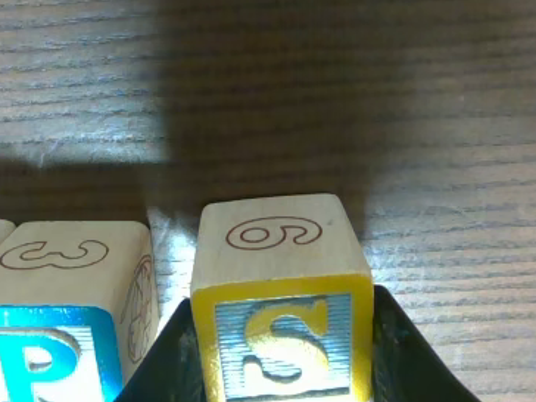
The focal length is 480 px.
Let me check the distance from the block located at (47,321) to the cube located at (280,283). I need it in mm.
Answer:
roughly 39 millimeters
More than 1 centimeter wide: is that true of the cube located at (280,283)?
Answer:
yes
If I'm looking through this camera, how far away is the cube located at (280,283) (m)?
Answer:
roughly 0.077 meters
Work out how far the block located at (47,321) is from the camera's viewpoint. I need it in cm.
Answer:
roughly 7.9 centimeters
